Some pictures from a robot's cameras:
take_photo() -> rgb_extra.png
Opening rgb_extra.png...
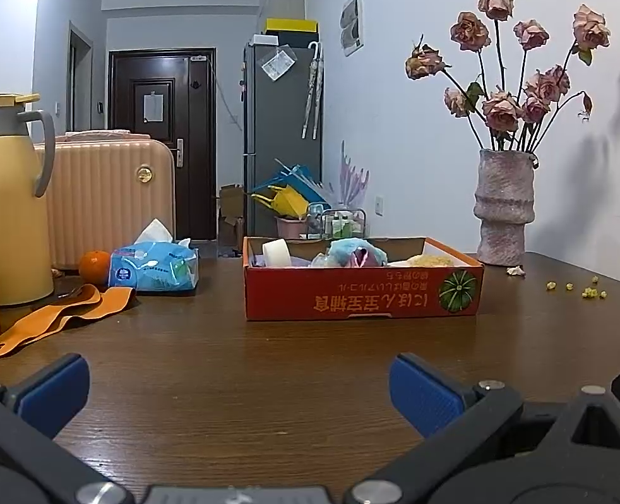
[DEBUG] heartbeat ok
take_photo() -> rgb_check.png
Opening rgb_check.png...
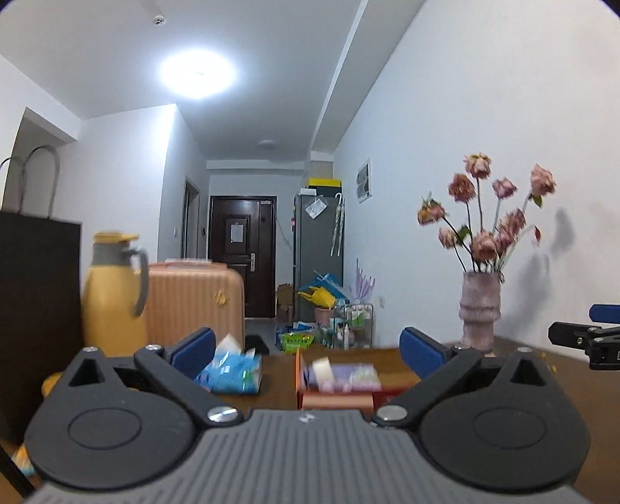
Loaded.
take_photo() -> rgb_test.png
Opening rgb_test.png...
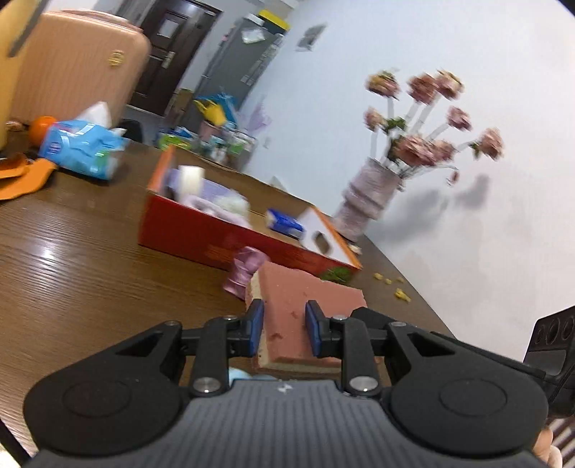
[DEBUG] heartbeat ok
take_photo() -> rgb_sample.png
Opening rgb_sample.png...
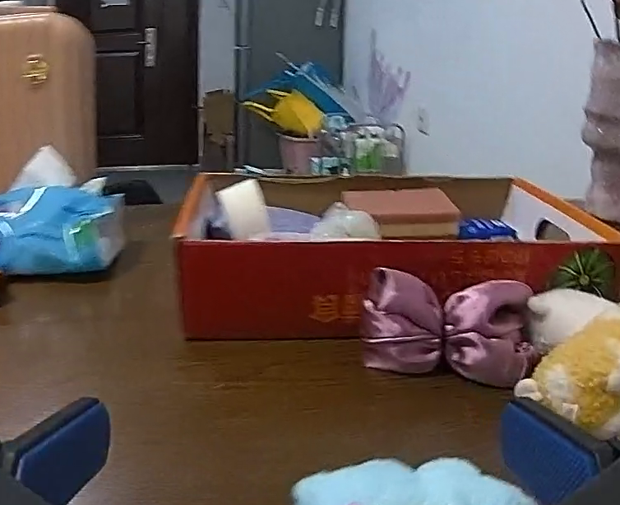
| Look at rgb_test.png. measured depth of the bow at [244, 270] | 11.7 in |
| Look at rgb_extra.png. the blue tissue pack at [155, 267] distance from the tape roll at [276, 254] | 7.2 in |
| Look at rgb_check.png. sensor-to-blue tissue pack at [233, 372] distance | 20.1 in |
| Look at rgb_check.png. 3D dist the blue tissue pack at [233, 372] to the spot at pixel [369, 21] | 81.4 in |
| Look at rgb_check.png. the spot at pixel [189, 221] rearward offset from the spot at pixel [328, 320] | 48.6 in |
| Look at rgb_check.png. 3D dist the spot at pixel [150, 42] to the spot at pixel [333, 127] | 87.6 in |
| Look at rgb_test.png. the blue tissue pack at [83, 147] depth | 11.5 in |
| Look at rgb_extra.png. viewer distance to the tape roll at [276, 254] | 25.9 in |
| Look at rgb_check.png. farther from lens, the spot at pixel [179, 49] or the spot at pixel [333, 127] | the spot at pixel [333, 127] |
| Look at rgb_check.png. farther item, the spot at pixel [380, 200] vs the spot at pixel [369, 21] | the spot at pixel [380, 200] |
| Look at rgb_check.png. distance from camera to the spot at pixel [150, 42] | 61.7 in |
